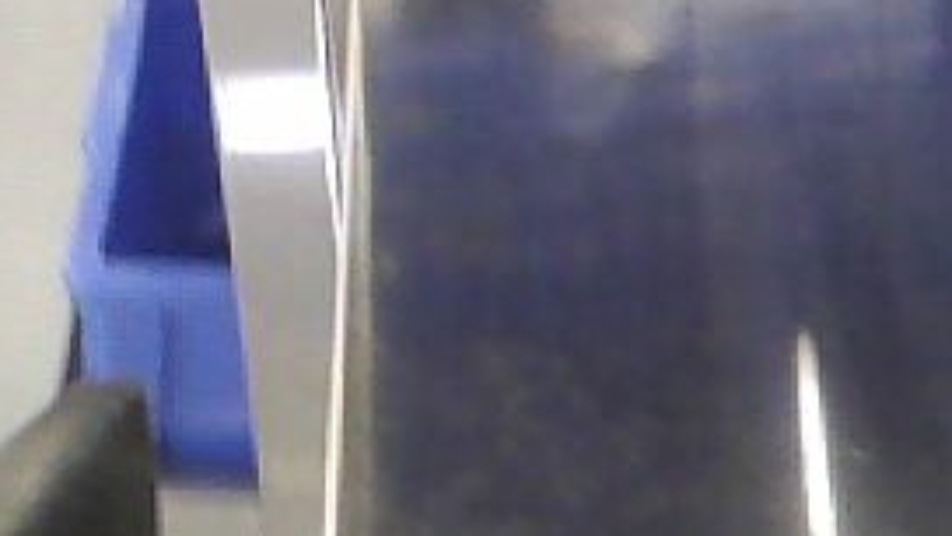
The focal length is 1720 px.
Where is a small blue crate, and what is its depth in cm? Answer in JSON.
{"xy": [152, 271], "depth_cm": 90.5}
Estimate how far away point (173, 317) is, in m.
0.900
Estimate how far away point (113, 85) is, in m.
1.051
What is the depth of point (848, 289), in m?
0.469
